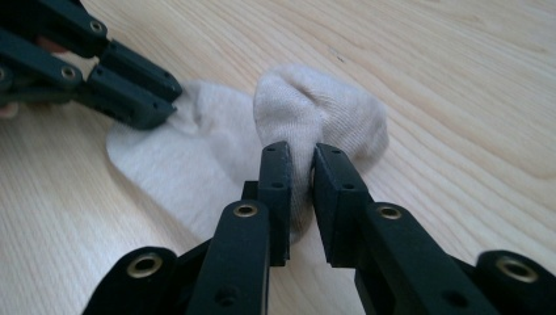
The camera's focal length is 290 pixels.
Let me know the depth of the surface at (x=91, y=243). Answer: It's about 12.6 cm away.
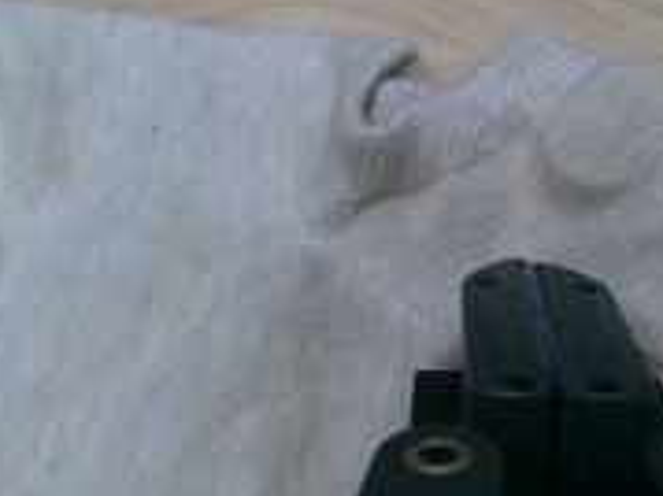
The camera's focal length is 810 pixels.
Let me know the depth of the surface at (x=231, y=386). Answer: It's about 9.9 cm away.
